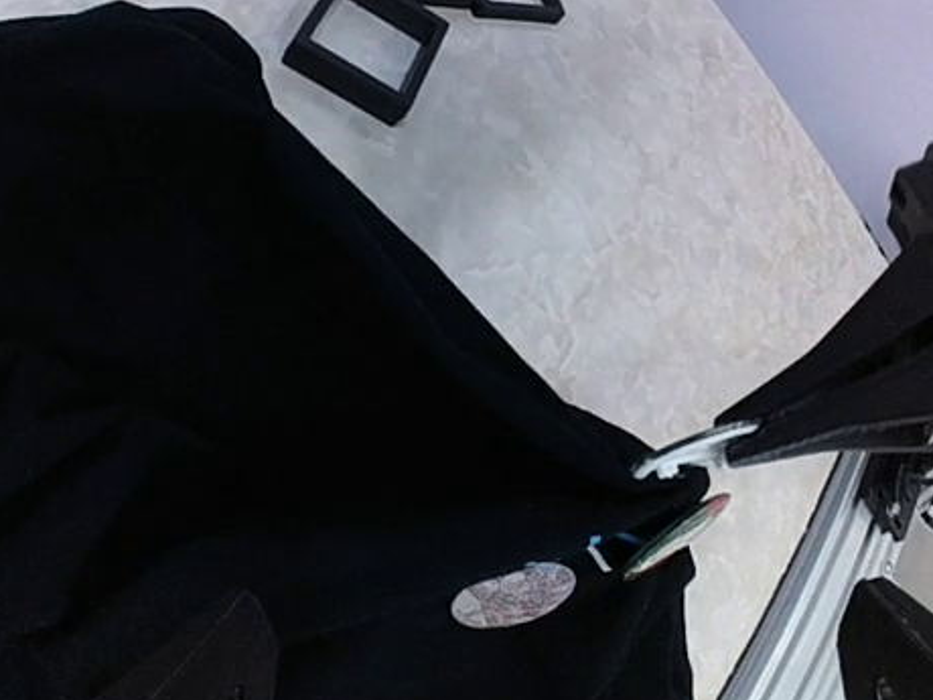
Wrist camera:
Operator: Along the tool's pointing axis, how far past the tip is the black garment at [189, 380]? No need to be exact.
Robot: 6 in
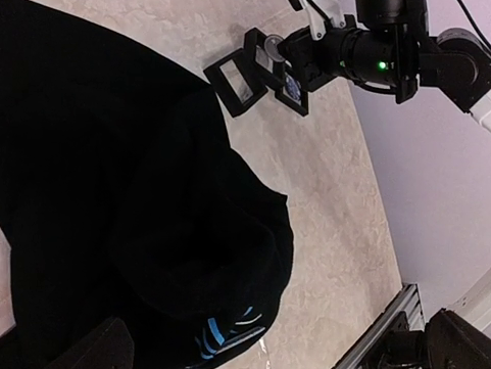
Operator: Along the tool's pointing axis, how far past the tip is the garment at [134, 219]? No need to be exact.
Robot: 5 in
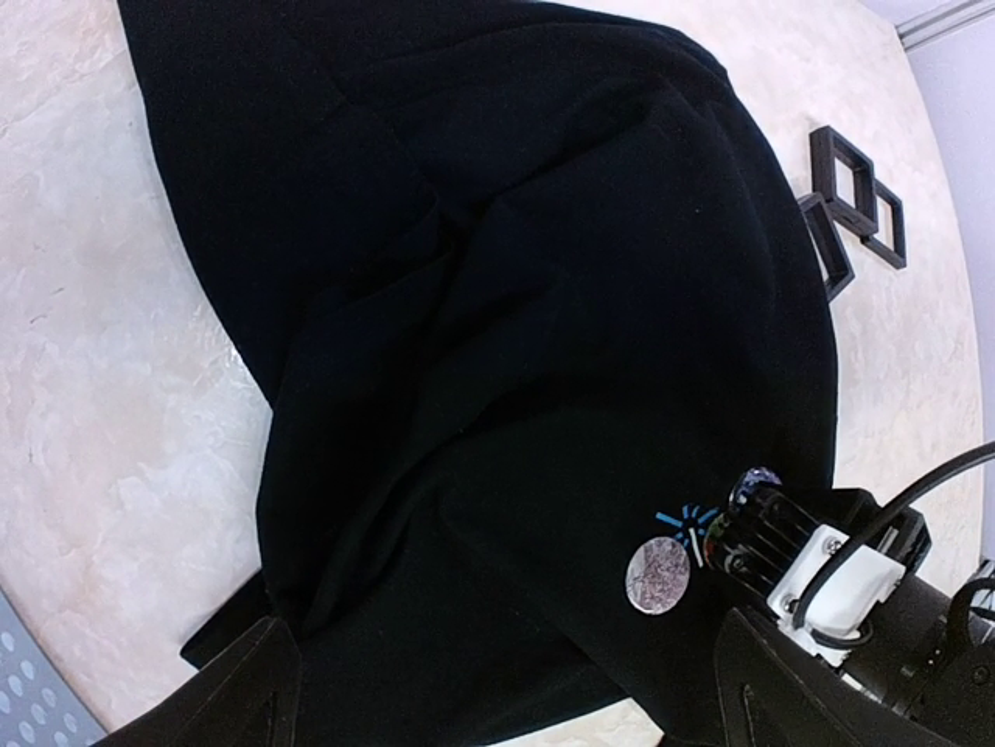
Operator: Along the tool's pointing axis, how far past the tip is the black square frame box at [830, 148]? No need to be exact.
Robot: 13 in
